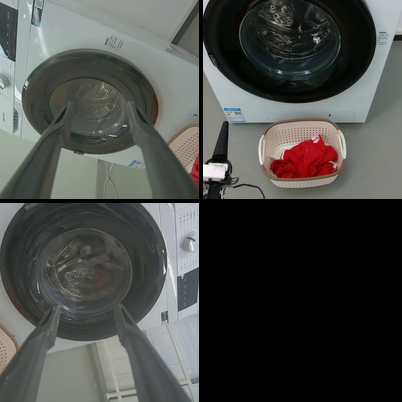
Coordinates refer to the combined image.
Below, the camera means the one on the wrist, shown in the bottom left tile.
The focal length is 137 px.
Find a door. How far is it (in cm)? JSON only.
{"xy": [84, 220], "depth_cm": 35.6}
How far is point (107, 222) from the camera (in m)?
0.356
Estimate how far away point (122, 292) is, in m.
0.487
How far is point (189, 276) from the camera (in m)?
0.461
